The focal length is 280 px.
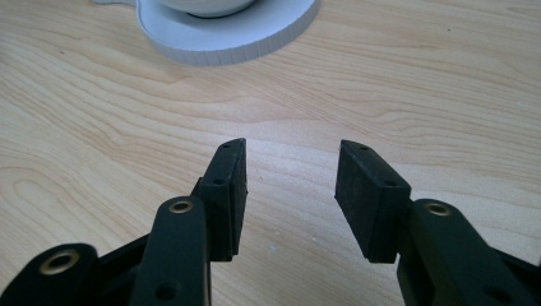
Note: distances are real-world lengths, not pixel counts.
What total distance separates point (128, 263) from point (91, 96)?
205mm

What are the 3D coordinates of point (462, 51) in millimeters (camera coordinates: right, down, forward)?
(140, -73, 200)

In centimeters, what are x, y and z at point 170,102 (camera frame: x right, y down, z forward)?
(-7.5, -3.8, 20.8)

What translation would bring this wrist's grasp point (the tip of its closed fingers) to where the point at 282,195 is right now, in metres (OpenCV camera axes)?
(-0.002, 0.018, 0.049)

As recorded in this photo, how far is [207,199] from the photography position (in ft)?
0.244

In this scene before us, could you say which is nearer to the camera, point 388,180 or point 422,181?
point 388,180

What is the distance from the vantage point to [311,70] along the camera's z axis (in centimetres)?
20.7

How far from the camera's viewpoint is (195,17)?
0.234m

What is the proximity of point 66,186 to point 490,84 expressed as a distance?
11.35 inches

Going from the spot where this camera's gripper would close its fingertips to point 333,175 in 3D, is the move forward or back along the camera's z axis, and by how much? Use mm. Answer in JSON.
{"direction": "forward", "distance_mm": 51}

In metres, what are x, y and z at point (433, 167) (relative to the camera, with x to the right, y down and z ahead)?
(0.094, 0.009, 0.159)

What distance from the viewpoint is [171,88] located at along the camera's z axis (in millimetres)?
216

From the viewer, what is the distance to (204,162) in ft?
0.585

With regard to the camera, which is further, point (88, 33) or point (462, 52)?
point (88, 33)

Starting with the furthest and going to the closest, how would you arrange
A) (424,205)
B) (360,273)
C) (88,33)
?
1. (88,33)
2. (360,273)
3. (424,205)

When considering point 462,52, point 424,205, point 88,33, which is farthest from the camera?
point 88,33

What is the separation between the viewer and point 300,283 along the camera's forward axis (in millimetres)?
137

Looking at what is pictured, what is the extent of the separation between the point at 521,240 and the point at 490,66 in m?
0.119

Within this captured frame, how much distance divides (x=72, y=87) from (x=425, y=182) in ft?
0.902

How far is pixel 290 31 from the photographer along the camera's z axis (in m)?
0.219

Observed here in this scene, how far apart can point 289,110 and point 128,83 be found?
0.136 m

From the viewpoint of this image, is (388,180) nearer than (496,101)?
Yes

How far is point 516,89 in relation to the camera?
17.8cm

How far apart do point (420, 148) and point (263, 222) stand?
10.3 cm

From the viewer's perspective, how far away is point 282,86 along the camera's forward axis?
0.203 metres

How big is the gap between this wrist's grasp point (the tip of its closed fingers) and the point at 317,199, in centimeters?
5.2

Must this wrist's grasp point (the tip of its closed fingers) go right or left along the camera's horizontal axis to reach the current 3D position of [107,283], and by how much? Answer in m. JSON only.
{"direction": "left", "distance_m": 0.044}
